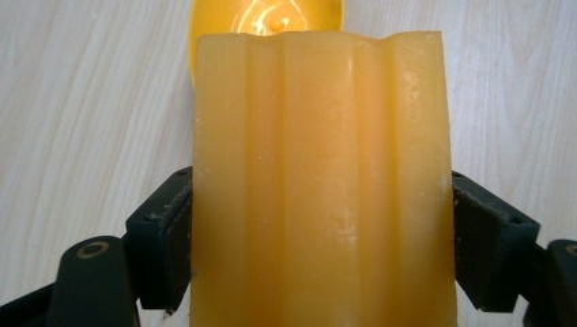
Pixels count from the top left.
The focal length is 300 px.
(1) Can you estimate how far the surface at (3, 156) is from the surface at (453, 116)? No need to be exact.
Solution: 31 centimeters
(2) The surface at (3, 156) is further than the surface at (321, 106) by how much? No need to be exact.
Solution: 14 centimeters
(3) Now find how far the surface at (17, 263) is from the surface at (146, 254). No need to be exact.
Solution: 21 centimeters
